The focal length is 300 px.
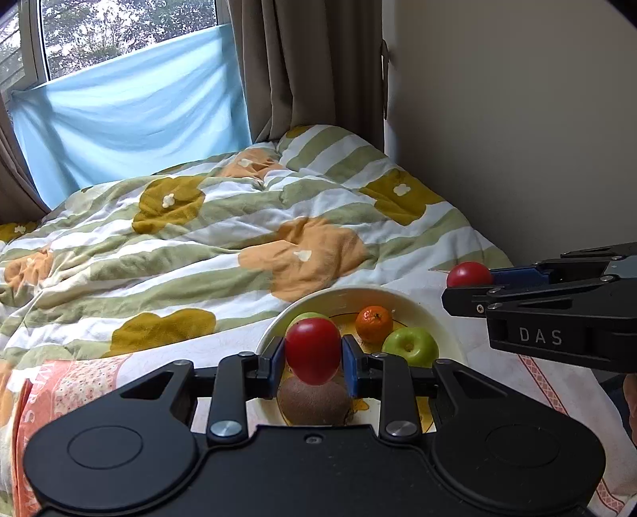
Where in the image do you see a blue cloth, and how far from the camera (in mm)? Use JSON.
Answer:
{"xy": [131, 115], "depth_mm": 1015}

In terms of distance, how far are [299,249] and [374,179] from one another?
0.39 meters

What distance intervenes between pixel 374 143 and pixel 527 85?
2.742ft

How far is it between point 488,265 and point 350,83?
982 mm

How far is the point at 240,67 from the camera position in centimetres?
93.1

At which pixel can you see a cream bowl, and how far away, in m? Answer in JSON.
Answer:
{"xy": [414, 306], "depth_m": 0.299}

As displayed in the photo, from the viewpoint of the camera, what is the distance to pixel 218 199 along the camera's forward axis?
2.485 ft

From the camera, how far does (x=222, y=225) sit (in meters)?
0.73

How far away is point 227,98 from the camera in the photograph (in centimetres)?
115.1

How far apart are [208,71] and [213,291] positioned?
1.07 meters

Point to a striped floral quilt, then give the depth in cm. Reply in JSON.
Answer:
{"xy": [223, 238], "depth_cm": 71.8}

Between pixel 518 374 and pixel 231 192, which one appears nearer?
pixel 518 374

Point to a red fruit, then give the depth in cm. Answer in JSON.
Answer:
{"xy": [314, 350], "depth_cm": 14.0}

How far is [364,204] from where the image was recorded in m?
0.76

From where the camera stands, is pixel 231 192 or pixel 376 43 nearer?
pixel 231 192

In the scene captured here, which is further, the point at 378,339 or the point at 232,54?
the point at 232,54

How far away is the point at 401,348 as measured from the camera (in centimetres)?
24.5

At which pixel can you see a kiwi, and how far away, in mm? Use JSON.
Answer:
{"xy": [314, 401], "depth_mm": 225}

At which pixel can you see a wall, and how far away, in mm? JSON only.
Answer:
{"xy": [517, 139], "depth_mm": 633}

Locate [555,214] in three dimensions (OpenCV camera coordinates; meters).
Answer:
(0.658, -0.168, 0.596)

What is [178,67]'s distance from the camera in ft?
3.16

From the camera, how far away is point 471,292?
0.485ft

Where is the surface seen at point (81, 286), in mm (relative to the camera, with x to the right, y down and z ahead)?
(-616, 27, 612)
